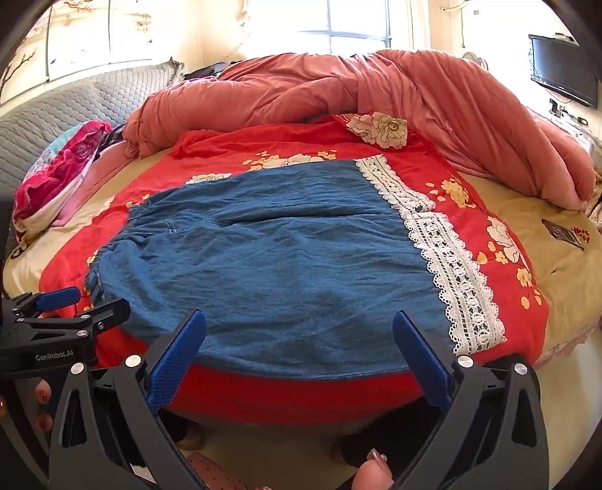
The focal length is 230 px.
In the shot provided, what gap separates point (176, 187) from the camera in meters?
0.441

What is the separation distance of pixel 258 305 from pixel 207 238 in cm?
11.7

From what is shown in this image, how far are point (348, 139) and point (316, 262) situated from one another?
457 mm

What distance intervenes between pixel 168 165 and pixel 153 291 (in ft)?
1.654

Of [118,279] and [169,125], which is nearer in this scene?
[118,279]

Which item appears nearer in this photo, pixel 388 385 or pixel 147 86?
pixel 388 385

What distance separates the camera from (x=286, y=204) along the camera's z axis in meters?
0.322

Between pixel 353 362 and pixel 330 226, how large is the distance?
0.156 meters

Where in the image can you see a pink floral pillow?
(56,173)

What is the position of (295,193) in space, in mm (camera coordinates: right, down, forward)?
(-8, -83, 366)

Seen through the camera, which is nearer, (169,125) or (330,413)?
(330,413)

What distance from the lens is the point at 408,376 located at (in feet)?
0.505

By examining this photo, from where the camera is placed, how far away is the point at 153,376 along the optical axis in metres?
0.057

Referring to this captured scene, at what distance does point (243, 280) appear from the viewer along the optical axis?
0.217 m

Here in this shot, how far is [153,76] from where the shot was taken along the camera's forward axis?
3.818 ft

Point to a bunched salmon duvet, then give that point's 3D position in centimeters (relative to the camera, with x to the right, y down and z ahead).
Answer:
(377,94), at (21.0, -41.4, 51.5)

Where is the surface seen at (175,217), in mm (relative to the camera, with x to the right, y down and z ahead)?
(-191, -43, 316)

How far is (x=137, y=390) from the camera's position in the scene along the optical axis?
46mm

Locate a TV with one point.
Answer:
(565, 68)

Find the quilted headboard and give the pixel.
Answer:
(75, 102)

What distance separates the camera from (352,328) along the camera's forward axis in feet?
0.575
